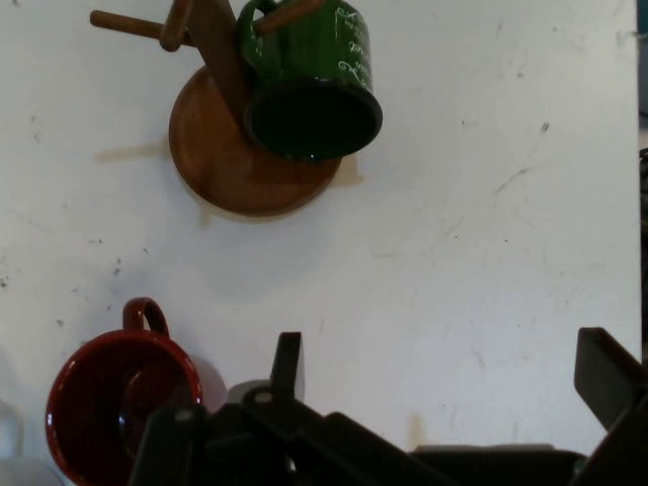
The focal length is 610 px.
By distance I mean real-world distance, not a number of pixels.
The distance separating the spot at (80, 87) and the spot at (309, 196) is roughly 241 millimeters.
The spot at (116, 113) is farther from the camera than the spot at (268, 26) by 177 millimeters.
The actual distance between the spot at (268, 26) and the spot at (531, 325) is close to 276 millimeters.
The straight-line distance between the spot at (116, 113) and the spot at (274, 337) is 247 millimeters.
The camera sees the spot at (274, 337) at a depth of 470 millimeters.
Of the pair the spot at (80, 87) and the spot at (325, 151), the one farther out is the spot at (80, 87).
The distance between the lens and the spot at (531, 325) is 449 millimeters.
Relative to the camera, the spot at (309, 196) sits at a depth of 488 millimeters.
